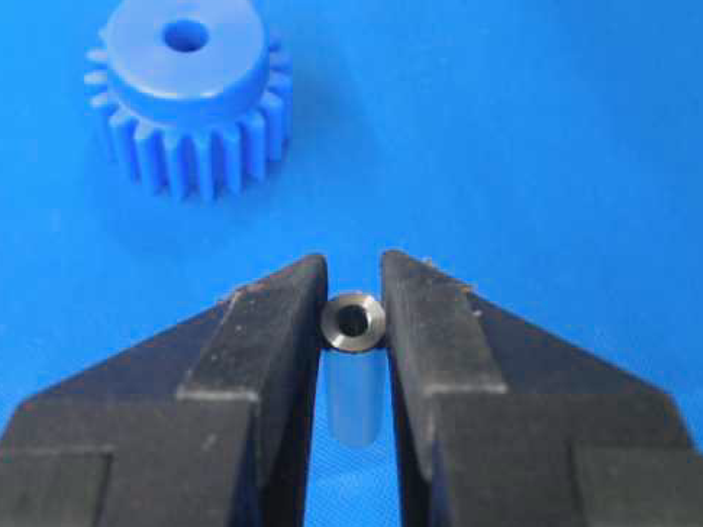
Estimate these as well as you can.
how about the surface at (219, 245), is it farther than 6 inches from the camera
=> Yes
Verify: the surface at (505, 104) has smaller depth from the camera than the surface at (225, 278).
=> No
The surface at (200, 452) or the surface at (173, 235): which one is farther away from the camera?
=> surface at (173, 235)
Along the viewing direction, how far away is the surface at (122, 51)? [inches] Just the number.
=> 10.9
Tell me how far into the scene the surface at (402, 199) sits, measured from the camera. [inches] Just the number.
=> 12.4
